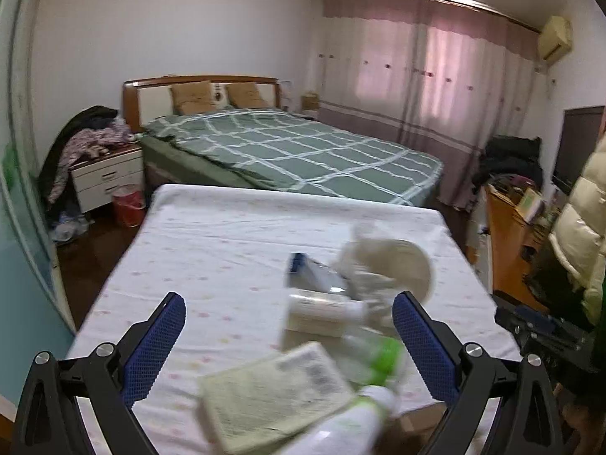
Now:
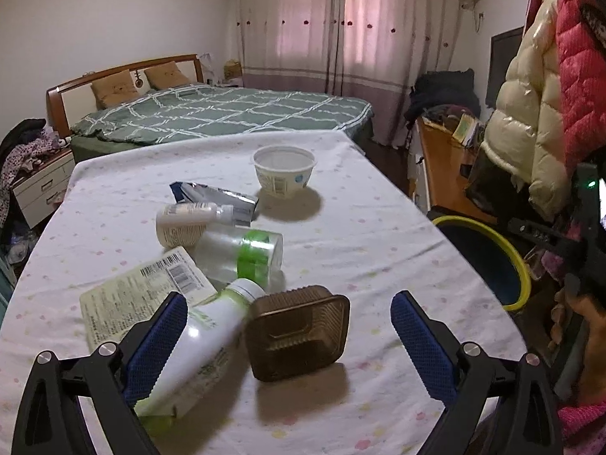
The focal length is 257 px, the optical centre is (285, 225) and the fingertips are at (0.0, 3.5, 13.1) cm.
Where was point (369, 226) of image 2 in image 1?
[463, 329]
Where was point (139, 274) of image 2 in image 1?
[274, 368]
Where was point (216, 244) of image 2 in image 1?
[353, 348]
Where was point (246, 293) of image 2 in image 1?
[384, 401]
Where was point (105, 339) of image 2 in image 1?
[237, 434]
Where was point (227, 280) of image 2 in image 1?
[359, 381]
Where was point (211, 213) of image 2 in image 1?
[345, 313]
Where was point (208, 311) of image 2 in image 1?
[358, 418]
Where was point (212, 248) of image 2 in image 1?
[349, 351]
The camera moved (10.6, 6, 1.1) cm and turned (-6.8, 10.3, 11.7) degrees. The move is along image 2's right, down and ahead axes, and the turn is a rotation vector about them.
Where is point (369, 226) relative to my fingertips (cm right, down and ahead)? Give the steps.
Same point in image 1: (463, 329)
Lens distortion: too large to triangulate
Estimated depth ≈ 31.8 cm
Right of the camera ≈ 10.8 cm
Down from the camera ≈ 0.2 cm
Offset = (right, down, depth) - fingertips = (10.8, 0.2, 31.8) - (0.0, 3.5, 13.1) = (10.8, -3.3, 18.7) cm
Between the fingers? no
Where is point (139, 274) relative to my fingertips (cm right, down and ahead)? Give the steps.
Same point in image 1: (274, 368)
Lens distortion: too large to triangulate
Estimated depth ≈ 19.8 cm
Right of the camera ≈ -13.0 cm
Down from the camera ≈ 4.4 cm
Offset = (right, down, depth) - fingertips = (-13.0, 4.4, 19.8) - (0.0, 3.5, 13.1) = (-13.0, 0.9, 6.7) cm
Between the fingers? no
